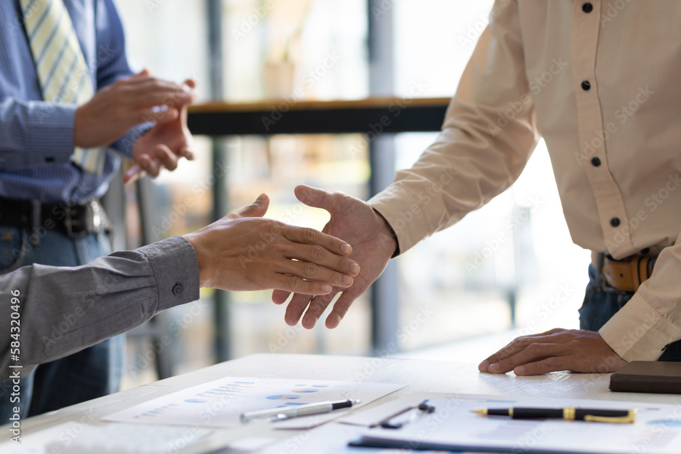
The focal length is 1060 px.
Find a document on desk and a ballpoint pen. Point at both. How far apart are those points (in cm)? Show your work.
Document on desk: pixel (247, 399), depth ≈ 96.0 cm
Ballpoint pen: pixel (564, 414), depth ≈ 85.9 cm
Difference in the image plane ≈ 26.6 cm
Depth difference = 96.0 − 85.9 = 10.1 cm
Total distance = √(difference in the image plane² + depth difference²) = √(26.6² + 10.1²) = 28.5 cm
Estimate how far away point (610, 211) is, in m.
1.189
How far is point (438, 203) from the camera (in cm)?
126.8
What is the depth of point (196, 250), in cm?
102.7
